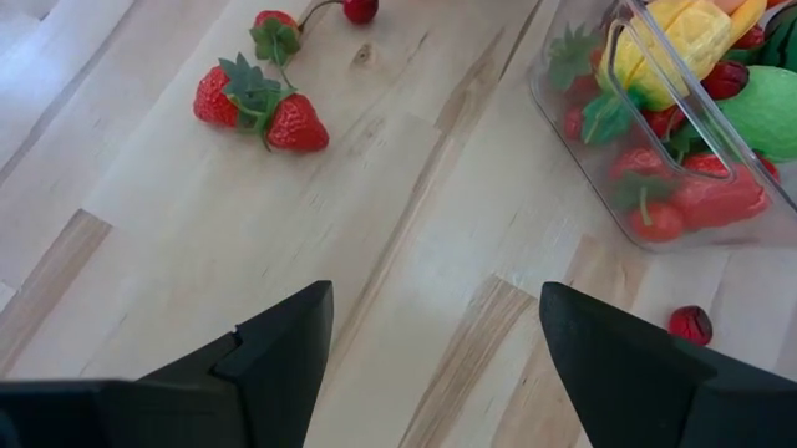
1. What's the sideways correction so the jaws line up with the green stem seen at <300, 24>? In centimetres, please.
Left by 7.5 cm
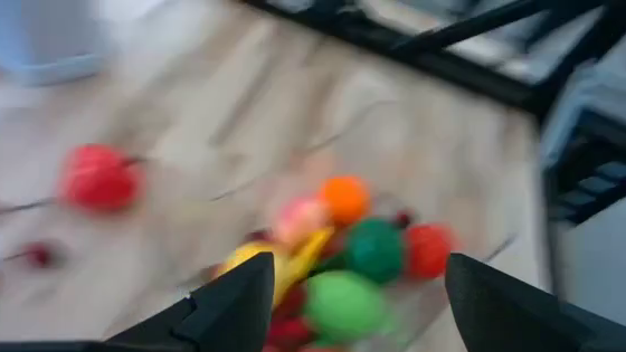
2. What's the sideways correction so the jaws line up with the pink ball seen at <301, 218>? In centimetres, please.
Left by 3.4 cm
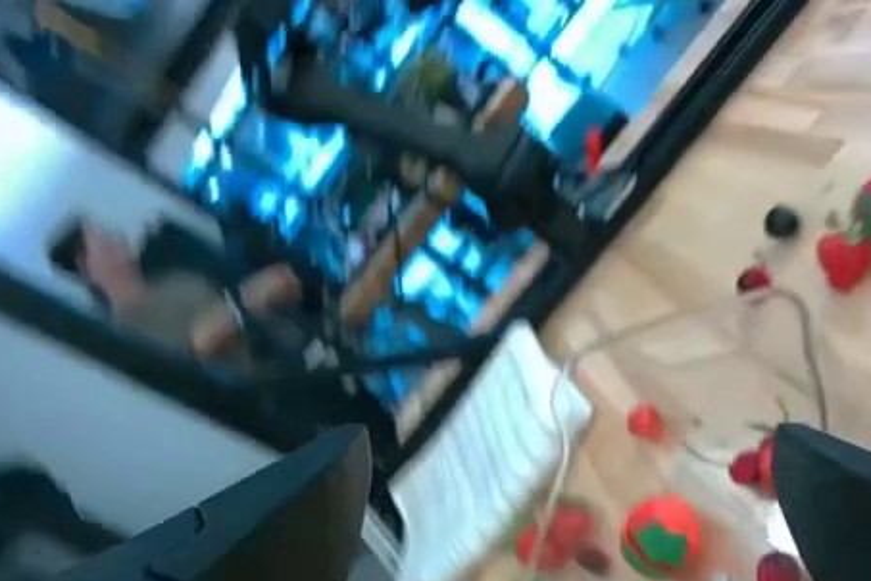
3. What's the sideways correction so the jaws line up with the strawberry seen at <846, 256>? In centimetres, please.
Right by 17.7 cm
